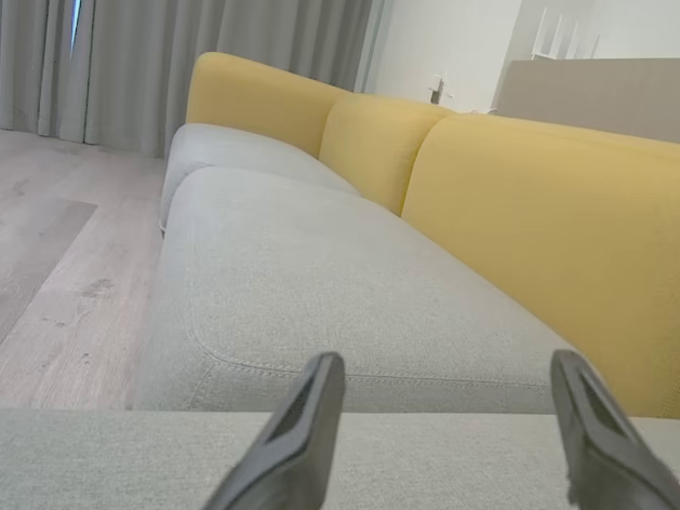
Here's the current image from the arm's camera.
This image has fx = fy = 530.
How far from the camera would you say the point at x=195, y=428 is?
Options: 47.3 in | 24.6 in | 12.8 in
12.8 in
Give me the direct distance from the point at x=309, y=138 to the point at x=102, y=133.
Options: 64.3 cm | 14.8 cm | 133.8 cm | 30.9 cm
133.8 cm
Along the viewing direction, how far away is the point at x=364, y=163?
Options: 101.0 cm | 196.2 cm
196.2 cm
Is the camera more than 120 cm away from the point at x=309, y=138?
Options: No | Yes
Yes
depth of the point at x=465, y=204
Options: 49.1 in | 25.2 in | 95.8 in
49.1 in
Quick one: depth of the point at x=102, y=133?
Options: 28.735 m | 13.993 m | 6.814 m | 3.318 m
3.318 m
